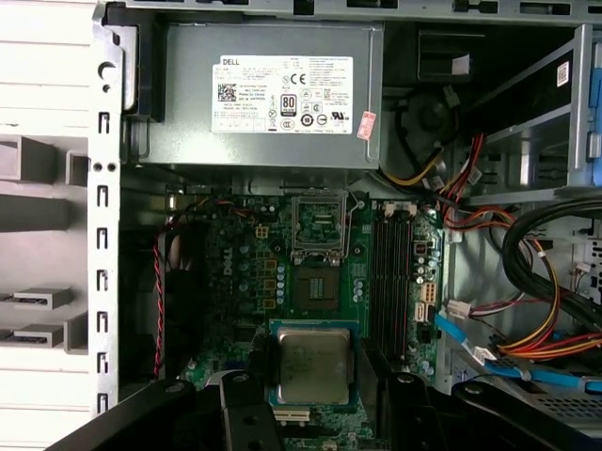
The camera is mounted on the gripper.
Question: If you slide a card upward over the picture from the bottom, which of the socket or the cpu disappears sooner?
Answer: the cpu

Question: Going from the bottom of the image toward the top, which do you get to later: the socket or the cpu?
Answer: the socket

